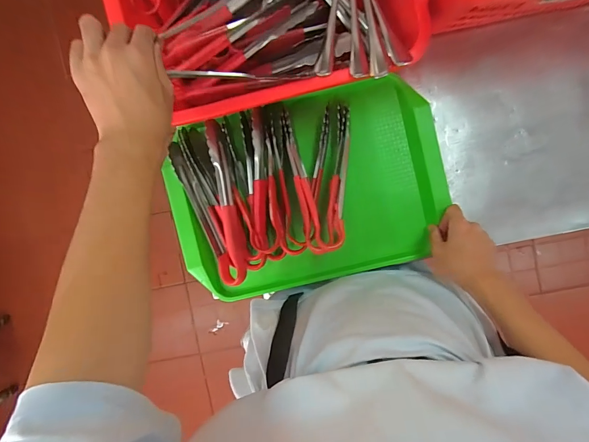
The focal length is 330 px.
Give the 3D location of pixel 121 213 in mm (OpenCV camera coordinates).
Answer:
(-156, -7, 312)

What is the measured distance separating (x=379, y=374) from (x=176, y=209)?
1.256 ft

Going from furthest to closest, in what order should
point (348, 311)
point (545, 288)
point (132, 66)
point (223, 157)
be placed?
1. point (545, 288)
2. point (223, 157)
3. point (348, 311)
4. point (132, 66)

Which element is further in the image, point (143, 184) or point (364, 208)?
point (364, 208)

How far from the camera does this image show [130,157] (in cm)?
32.9

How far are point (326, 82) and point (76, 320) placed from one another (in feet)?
1.21

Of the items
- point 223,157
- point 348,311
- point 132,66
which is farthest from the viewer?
point 223,157

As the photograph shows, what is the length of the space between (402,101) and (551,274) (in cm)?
117.5

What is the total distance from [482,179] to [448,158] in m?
0.07

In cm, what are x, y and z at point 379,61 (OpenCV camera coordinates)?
(11.2, -21.0, 43.0)

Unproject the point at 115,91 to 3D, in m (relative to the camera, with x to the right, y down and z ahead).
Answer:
(-0.168, -0.122, 0.324)

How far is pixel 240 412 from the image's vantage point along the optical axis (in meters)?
0.28

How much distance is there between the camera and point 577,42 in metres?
0.51

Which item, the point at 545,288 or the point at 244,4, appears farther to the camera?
the point at 545,288

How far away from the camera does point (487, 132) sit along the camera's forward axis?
0.52 m

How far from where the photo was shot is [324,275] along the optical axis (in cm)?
54.6

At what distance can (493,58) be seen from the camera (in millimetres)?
519

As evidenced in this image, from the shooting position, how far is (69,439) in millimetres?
215

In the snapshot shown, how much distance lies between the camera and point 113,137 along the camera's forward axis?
0.33 meters

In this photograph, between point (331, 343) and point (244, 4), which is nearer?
point (331, 343)

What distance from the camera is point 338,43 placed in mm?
462

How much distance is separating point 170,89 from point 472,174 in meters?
0.47

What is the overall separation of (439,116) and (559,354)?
0.36m
